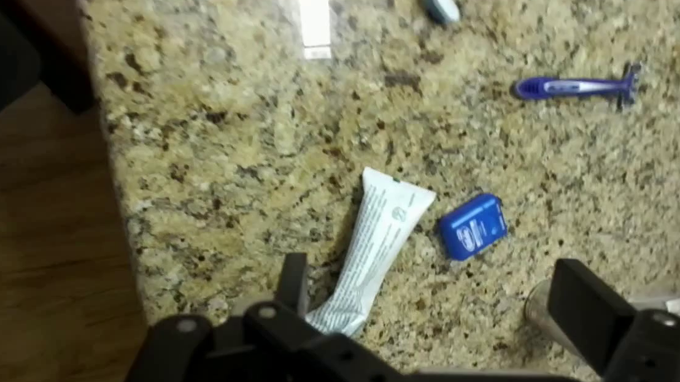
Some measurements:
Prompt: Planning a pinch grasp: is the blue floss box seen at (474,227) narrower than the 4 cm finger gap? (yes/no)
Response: no

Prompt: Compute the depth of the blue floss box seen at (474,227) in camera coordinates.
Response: roughly 35.6 cm

